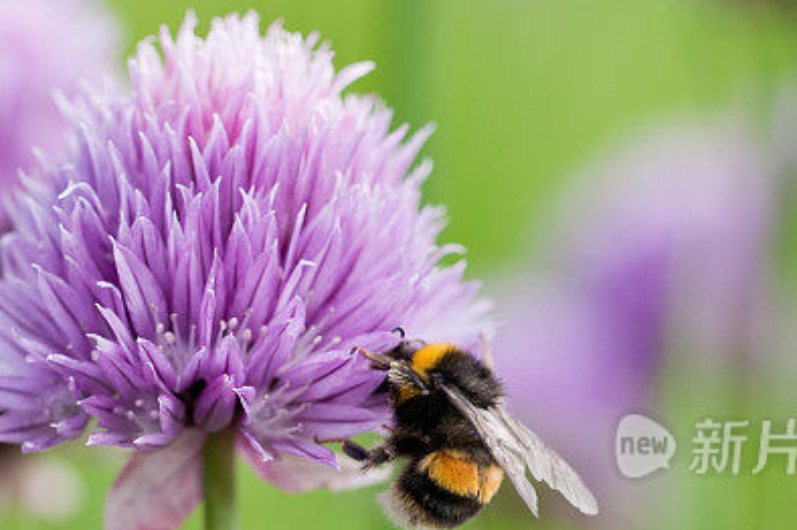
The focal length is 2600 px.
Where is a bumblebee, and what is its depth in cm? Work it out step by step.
Location: (456, 442)
Edges: (361, 352), (595, 512)
Size in pixels = sqrt((595 - 361)**2 + (512 - 352)**2) = 283 px
True size ~ 1.6 cm
Depth = focal length * true size / size in pixels = 2600 * 1.6 / 283 = 14.7 cm
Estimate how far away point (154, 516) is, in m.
0.14
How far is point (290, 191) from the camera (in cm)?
13.6
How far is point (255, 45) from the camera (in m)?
0.14
